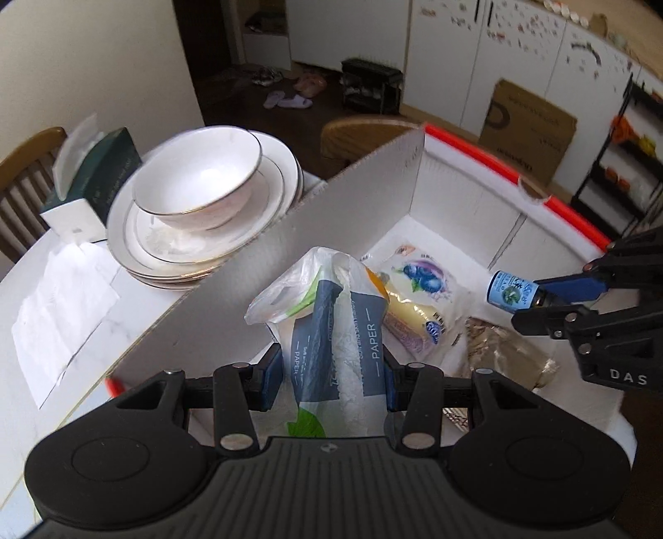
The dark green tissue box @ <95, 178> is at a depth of 27.2 cm.
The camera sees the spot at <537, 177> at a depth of 128.4 cm.
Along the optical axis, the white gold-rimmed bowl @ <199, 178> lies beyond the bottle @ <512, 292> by 8.8 cm.
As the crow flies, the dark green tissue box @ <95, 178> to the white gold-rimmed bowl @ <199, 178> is 15.1 cm.
